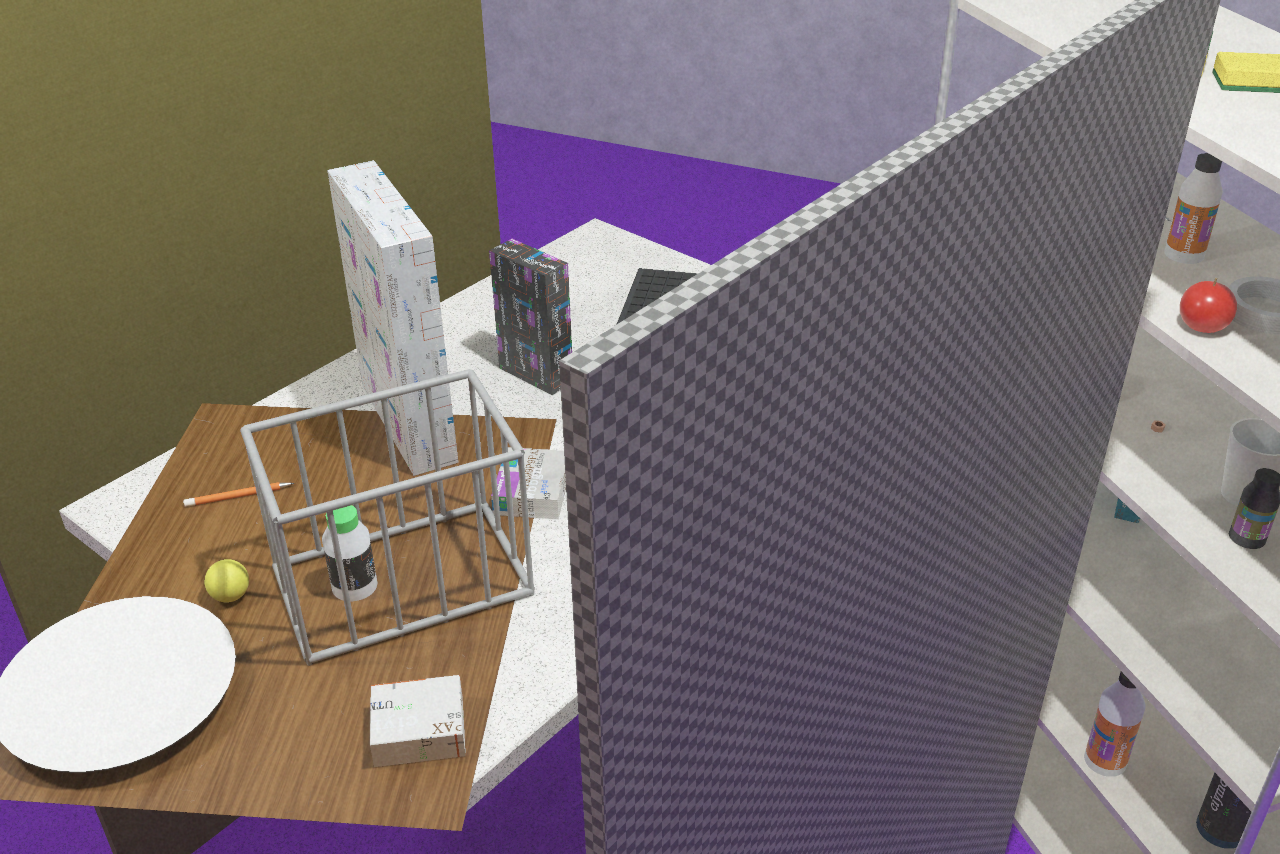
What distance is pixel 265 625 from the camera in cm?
131.8

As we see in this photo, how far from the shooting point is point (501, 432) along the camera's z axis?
1280 mm

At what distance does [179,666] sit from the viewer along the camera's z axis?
1.269 metres

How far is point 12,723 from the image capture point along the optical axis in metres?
1.198

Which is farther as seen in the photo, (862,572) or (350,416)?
(350,416)

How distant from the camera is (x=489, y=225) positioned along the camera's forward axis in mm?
2159

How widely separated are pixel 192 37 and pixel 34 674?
31.32 inches

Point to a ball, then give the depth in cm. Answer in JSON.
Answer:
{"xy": [226, 580], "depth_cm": 131.8}

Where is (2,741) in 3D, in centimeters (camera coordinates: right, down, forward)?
(-56.1, 27.7, 117.4)

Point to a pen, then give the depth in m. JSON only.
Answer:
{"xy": [230, 494], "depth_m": 1.471}

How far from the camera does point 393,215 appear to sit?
138.3 centimetres

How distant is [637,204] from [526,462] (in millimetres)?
2647

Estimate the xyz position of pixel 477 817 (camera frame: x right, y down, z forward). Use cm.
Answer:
(-27.4, 65.7, 224.4)

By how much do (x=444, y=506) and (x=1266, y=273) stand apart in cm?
108.7

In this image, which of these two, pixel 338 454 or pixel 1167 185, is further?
pixel 338 454

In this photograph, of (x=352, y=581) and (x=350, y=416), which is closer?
(x=352, y=581)

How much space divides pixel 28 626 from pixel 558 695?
0.903m

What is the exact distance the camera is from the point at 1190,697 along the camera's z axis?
178.0 cm

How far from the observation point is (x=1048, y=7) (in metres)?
1.795
